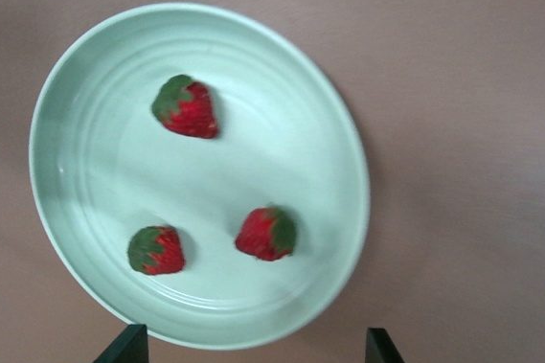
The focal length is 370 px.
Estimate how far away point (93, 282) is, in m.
0.243
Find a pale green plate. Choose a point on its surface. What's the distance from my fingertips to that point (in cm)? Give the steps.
Where the fingertips would meet: pixel (257, 348), depth ≈ 16.4 cm
Pale green plate: pixel (340, 136), depth ≈ 18.8 cm
Ahead = object depth - fingertip depth = 18.8 - 16.4 = 2.4 cm
Right of the fingertips ≈ 4.1 cm
Down from the fingertips ≈ -9.9 cm
Total distance = √(ahead² + right² + down²) = √(2.4² + 4.1² + (-9.9)²) = 11.0 cm
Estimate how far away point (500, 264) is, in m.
0.213
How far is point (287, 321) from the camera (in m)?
0.223
